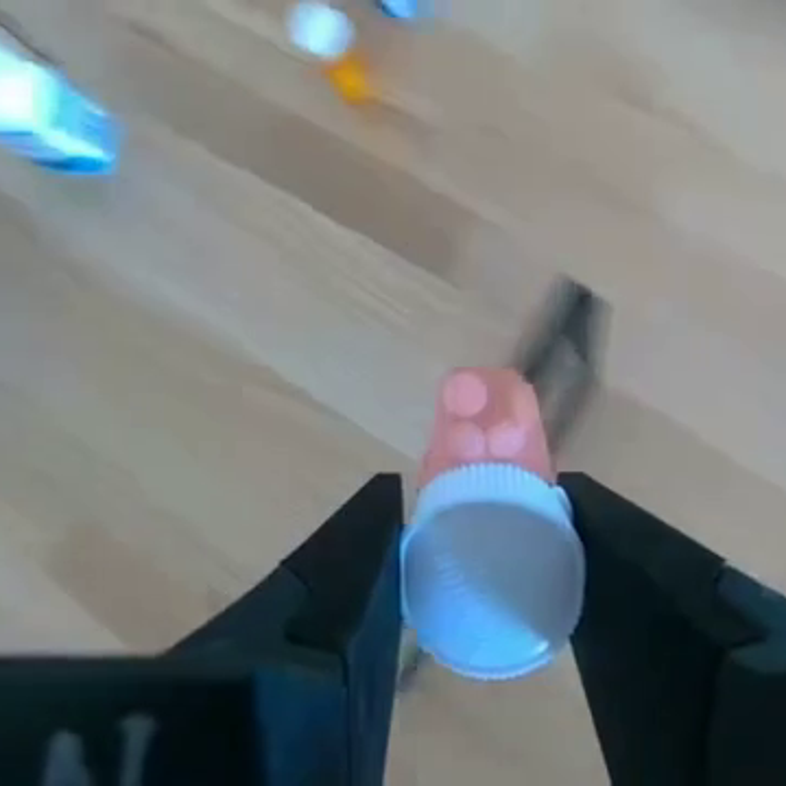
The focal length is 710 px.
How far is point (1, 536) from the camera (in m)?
0.46
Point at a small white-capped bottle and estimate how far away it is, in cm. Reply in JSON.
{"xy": [12, 99], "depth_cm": 35.5}
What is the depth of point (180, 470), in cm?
39.0
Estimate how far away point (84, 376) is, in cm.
41.4
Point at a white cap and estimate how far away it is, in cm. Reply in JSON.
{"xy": [492, 557], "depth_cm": 9.1}
